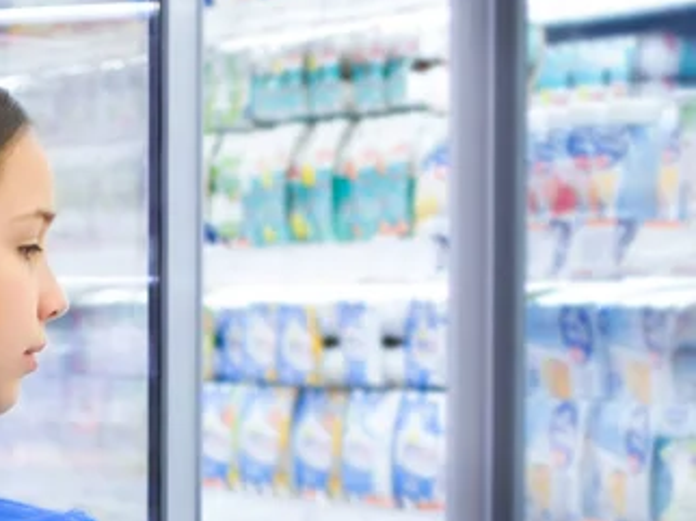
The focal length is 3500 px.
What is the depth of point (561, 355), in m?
1.926
